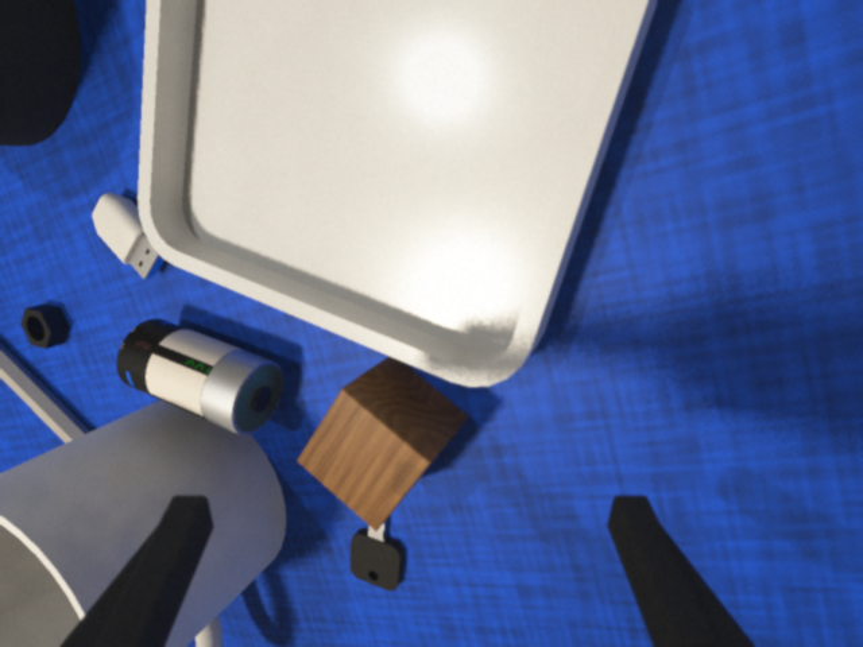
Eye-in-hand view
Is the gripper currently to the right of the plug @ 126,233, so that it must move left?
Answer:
Yep.
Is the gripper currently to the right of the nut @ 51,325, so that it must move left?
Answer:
Yep.
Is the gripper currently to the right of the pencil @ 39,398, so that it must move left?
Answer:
Yep.
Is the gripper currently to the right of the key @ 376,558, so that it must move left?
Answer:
Yep.
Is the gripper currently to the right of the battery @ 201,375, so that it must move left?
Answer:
Yep.
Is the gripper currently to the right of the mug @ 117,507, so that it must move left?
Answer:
Yep.
